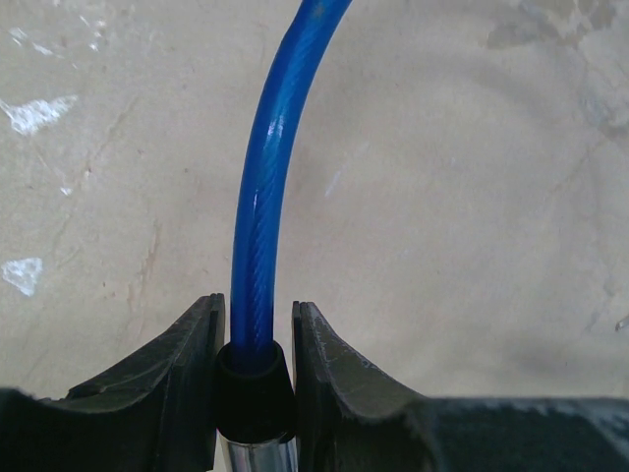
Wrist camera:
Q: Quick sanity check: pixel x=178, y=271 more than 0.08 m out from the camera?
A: yep
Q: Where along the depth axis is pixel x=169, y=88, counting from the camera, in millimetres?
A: 190 mm
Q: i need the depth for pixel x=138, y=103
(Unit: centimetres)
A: 18.6 cm
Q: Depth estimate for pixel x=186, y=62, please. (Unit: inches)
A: 7.5 in
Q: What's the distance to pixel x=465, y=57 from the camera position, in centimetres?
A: 23.8 cm
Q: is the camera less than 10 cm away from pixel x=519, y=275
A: nope
